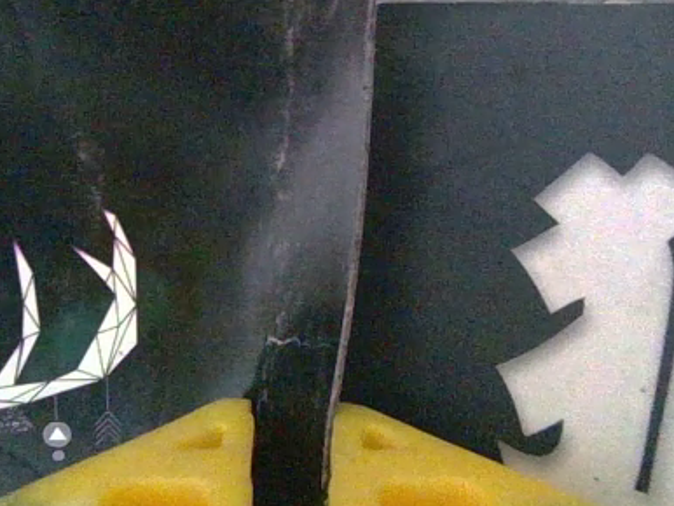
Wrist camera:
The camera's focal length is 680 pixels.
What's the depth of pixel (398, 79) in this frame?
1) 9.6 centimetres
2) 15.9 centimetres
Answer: 1
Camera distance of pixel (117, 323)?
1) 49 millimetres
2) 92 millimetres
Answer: 2
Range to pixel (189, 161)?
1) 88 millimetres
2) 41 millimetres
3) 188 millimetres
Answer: 1
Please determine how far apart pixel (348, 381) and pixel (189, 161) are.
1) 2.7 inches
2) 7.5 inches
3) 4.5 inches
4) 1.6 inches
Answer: 4
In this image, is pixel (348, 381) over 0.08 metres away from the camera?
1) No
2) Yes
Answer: 2
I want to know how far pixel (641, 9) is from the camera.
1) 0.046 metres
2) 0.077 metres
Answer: 2
